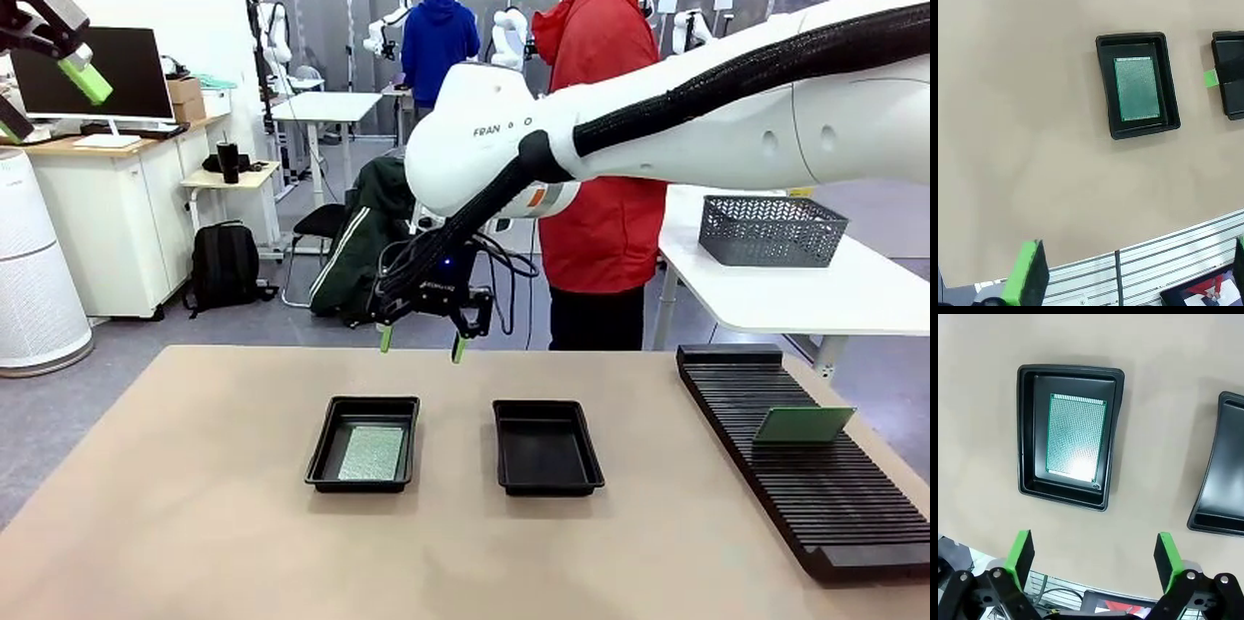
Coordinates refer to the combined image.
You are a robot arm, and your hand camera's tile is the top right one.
The green BCB near (x=1135, y=87) is how far from the camera? 660mm
is the point at (x=1096, y=143) further away than 270mm from cam
Write 1 for yes and 0 for no. 1
In the actual world, the green BCB near (x=1135, y=87) is how far from the point at (x=1055, y=281)? 450mm
Is the point at (x=1227, y=102) nearer the camera than the point at (x=1213, y=268), or is it the reverse? The point at (x=1227, y=102)
What's the extra depth of the point at (x=1055, y=281) beyond the point at (x=1103, y=36)? 139mm
In this photo, does the point at (x=1175, y=95) lie less than 1000mm from the point the shot was taken from? Write 1 for yes and 0 for no. 1
What distance is the point at (x=1145, y=188) from the camera at? 666mm
